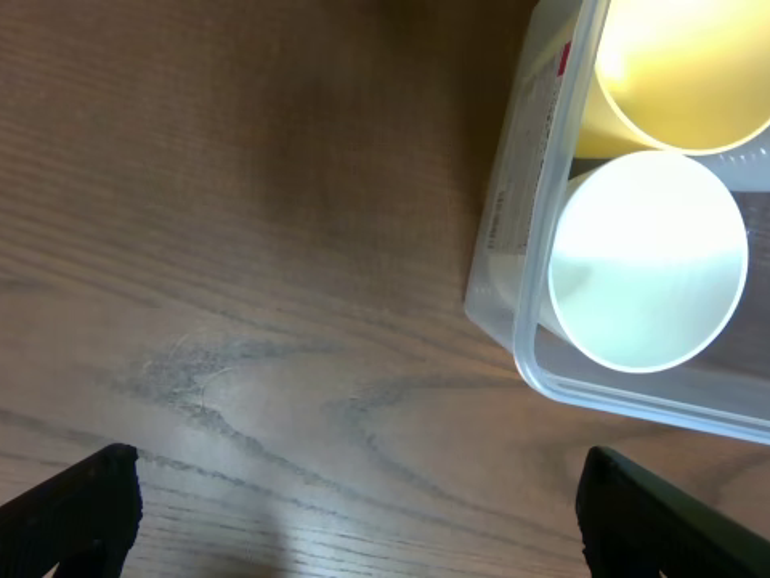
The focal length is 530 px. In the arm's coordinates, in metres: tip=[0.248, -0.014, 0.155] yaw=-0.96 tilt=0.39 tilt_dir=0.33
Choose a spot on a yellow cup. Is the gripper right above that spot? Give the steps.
Yellow cup: at (698, 65)
Where the gripper would land: (312, 336)
Error right in the picture ~ 0.157 m
Error up in the picture ~ 0.122 m
Picture right, in the arm's axes = (cos(yaw), sin(yaw)) = (cos(-0.96), sin(-0.96)) = (0.574, -0.819)
Picture up, in the arm's axes = (-sin(yaw), cos(yaw)) = (0.819, 0.574)
Move = error right * picture right + error up * picture up = 0.157 * (0.574, -0.819) + 0.122 * (0.819, 0.574) = (0.190, -0.059) m
New position = tip + move = (0.248, -0.014) + (0.190, -0.059) = (0.438, -0.073) m
Distance to move = sqrt(0.190**2 + (-0.059)**2) = 0.199 m
Lined up (within 0.02 m)? 0.199 >= 0.02, so no
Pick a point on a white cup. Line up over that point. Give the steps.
White cup: at (642, 291)
Where the gripper would land: (312, 336)
Error right in the picture ~ 0.116 m
Error up in the picture ~ 0.029 m
Picture right, in the arm's axes = (cos(yaw), sin(yaw)) = (cos(-0.96), sin(-0.96)) = (0.574, -0.819)
Picture up, in the arm's axes = (-sin(yaw), cos(yaw)) = (0.819, 0.574)
Move = error right * picture right + error up * picture up = 0.116 * (0.574, -0.819) + 0.029 * (0.819, 0.574) = (0.090, -0.078) m
New position = tip + move = (0.248, -0.014) + (0.090, -0.078) = (0.338, -0.092) m
Distance to move = sqrt(0.090**2 + (-0.078)**2) = 0.119 m
Lined up to begin with (within 0.02 m)? 0.119 >= 0.02, so no
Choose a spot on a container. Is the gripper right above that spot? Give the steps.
Container: at (767, 390)
Where the gripper would land: (312, 336)
Error right in the picture ~ 0.256 m
Error up in the picture ~ -0.033 m
Picture right, in the arm's axes = (cos(yaw), sin(yaw)) = (cos(-0.96), sin(-0.96)) = (0.574, -0.819)
Picture up, in the arm's axes = (-sin(yaw), cos(yaw)) = (0.819, 0.574)
Move = error right * picture right + error up * picture up = 0.256 * (0.574, -0.819) + (-0.033) * (0.819, 0.574) = (0.120, -0.229) m
New position = tip + move = (0.248, -0.014) + (0.120, -0.229) = (0.368, -0.243) m
Distance to move = sqrt(0.120**2 + (-0.229)**2) = 0.259 m
Lined up (within 0.02 m)? 0.259 >= 0.02, so no
